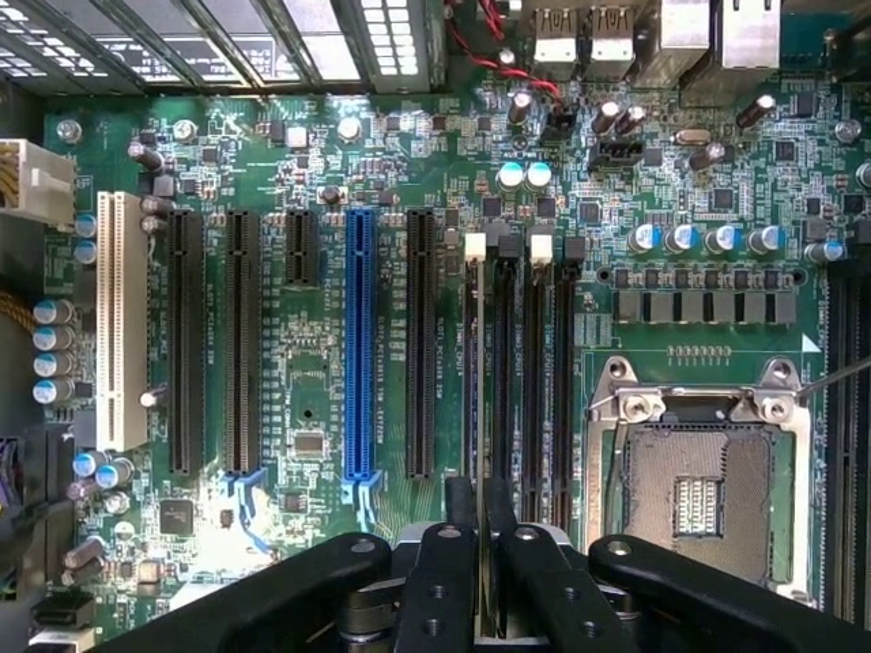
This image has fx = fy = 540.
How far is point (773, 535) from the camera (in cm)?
18.1
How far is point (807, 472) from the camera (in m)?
0.182
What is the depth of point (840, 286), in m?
0.179
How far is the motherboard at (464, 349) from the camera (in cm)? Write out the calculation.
Real size: about 26.4 cm
Endpoints: (69, 368), (826, 333)
Size in the image = sqrt((826 - 69)^2 + (368 - 333)^2) = 758 px
Distance from the camera = focal length * real size / size in the image = 540 * 26.4 / 758 = 18.8 cm
